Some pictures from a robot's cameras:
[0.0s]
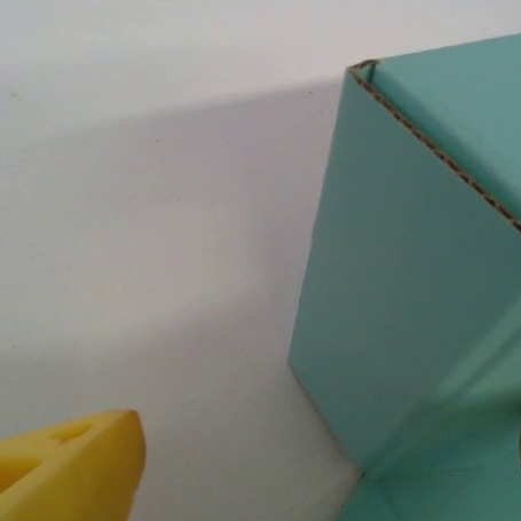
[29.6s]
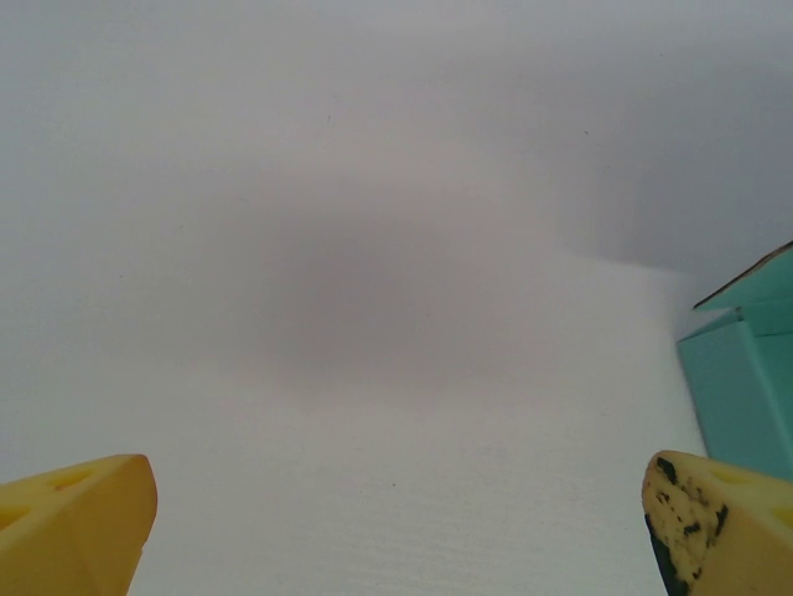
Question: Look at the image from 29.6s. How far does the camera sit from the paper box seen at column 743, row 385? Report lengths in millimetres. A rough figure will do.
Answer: Depth: 200 mm.

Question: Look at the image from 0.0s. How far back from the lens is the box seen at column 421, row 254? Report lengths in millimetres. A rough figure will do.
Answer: Around 68 mm.

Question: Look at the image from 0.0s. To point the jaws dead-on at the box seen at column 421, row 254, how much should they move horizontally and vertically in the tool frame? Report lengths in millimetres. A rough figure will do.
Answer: 13 mm right and 44 mm up, then it's aligned.

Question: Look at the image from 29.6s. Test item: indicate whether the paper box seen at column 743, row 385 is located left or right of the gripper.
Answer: Confirmed: right.

